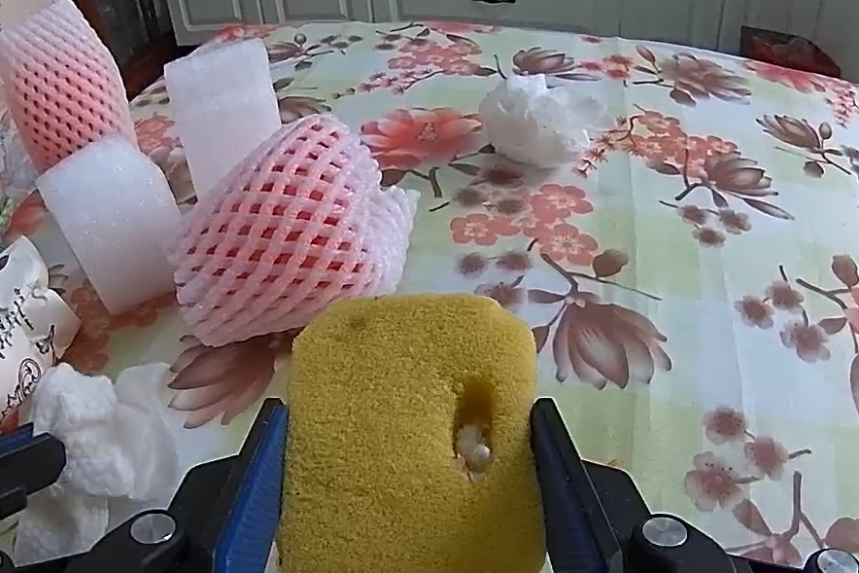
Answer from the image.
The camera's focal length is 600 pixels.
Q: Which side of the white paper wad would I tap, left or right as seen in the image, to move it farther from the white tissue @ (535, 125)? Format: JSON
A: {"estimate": "right"}
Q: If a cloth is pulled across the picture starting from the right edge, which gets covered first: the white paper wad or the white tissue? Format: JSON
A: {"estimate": "the white tissue"}
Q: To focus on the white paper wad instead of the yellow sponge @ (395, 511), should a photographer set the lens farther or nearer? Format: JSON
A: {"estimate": "farther"}
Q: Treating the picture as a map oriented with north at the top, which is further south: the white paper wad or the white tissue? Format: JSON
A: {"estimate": "the white paper wad"}
